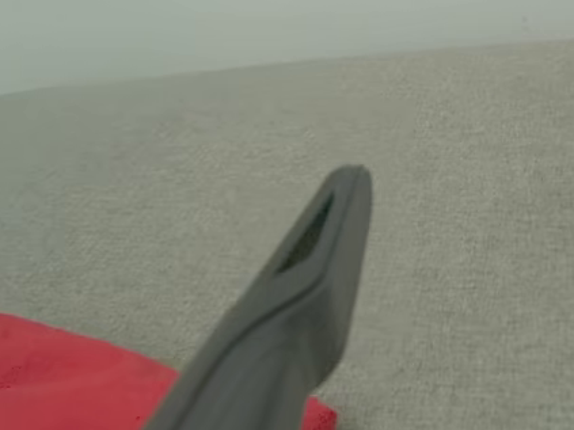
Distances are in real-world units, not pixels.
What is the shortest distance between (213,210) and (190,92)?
0.185 m

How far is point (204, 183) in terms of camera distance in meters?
0.427

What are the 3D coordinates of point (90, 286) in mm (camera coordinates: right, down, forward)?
(-95, 35, 385)

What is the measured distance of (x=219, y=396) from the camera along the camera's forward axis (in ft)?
0.249

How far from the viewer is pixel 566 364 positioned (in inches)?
9.36

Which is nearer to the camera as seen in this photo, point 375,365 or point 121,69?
point 375,365

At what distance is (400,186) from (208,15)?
46.4 centimetres

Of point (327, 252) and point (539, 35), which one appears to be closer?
point (327, 252)

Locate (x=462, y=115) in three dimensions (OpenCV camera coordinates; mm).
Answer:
(103, -60, 391)

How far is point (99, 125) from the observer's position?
0.562 metres

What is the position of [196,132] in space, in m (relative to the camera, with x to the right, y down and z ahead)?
(-0.060, -0.058, 0.493)

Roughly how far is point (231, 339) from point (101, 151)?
45.3 cm

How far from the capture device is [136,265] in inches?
15.18

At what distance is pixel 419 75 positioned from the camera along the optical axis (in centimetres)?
45.8

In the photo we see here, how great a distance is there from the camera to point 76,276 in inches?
15.66

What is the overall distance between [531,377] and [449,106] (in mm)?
212

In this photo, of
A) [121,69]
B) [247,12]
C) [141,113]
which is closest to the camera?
[141,113]

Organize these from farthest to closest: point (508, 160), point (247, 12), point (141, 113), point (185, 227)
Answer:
point (247, 12), point (141, 113), point (185, 227), point (508, 160)

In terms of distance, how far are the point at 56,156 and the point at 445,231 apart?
1.059 feet

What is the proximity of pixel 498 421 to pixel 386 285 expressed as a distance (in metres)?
0.086

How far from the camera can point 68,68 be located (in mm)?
891

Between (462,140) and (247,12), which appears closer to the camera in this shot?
(462,140)

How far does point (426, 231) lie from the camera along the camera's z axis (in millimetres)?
320
